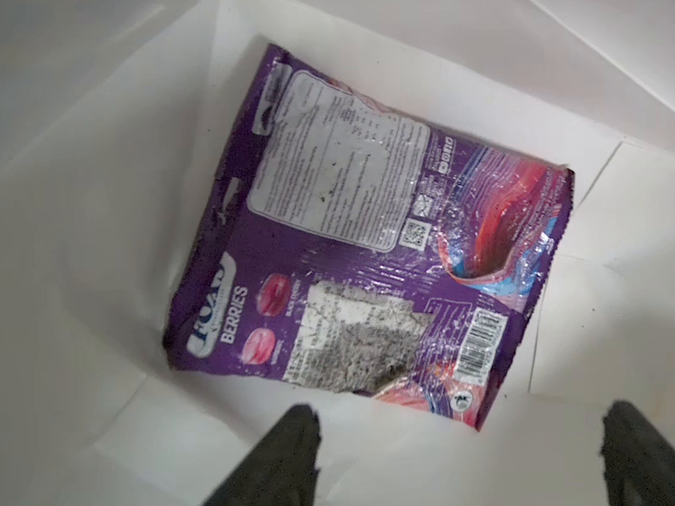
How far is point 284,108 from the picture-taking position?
0.213 m

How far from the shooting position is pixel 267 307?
22.1 cm

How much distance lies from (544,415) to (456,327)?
75 millimetres

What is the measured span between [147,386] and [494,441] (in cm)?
16.9

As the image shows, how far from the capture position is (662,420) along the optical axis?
227 mm

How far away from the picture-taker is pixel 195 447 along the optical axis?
0.742ft

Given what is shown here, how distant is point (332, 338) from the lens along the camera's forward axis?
0.723 feet

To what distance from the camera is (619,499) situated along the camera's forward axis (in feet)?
0.271

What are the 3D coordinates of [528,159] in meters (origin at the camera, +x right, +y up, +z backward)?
(0.098, 0.045, -0.201)

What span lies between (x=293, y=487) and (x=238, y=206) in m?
0.145

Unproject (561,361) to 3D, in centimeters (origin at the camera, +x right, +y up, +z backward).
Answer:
(12.6, -5.9, -22.7)

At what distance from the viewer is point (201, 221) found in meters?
0.223

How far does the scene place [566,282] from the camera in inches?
8.68

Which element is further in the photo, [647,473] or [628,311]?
[628,311]

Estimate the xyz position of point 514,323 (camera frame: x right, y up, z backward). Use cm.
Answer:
(9.2, -3.5, -21.4)

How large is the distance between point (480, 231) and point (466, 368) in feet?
0.221

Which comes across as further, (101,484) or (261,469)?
(101,484)

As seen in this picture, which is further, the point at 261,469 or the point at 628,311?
the point at 628,311

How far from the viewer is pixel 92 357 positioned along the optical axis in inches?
8.88

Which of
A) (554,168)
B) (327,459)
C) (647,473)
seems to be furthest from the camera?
(327,459)

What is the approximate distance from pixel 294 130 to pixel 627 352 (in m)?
0.221

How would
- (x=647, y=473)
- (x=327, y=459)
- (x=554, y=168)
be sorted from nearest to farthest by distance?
(x=647, y=473) < (x=554, y=168) < (x=327, y=459)

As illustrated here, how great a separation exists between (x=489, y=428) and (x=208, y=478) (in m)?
0.135
